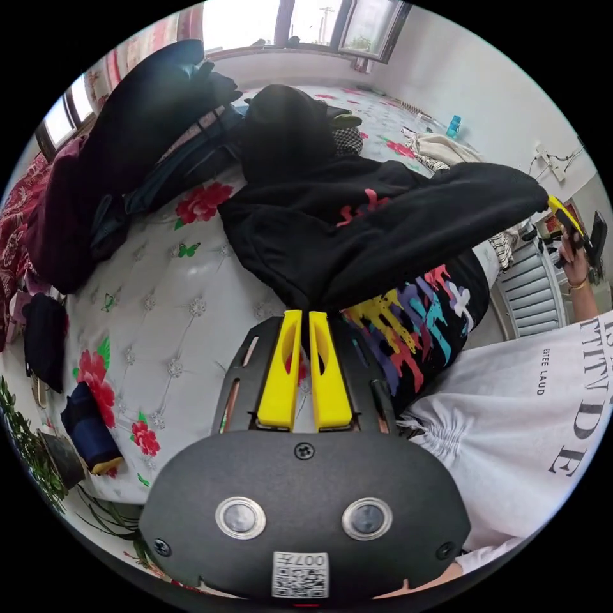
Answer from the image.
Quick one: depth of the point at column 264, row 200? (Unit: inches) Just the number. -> 14.6
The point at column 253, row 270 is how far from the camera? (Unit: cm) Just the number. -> 32.8
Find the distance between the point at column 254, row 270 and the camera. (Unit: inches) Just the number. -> 12.9
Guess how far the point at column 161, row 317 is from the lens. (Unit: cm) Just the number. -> 31.8
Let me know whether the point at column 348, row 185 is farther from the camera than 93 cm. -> No.
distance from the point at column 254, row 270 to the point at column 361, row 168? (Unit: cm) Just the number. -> 46.2
